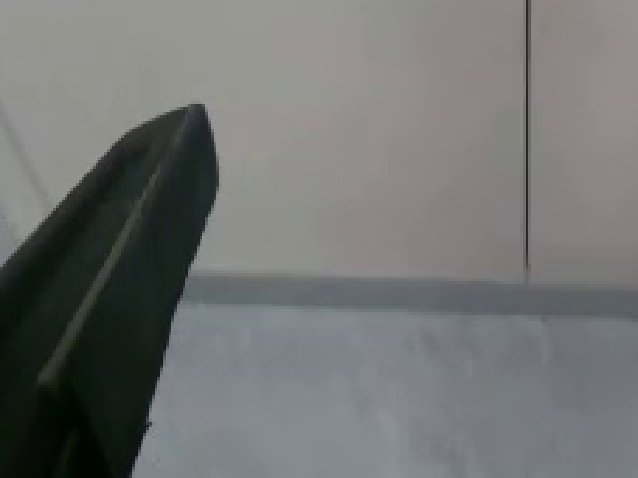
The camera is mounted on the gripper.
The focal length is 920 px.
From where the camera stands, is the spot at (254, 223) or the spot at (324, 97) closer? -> The spot at (324, 97), by the look of it.
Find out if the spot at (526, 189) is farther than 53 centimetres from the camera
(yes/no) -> yes
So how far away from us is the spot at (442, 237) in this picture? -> Depth: 72.8 centimetres.
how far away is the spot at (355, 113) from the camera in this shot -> 64.5 centimetres from the camera.
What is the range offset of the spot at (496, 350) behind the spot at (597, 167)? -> My estimate is 21.7 centimetres.
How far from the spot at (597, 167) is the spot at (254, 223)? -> ~27.2 centimetres
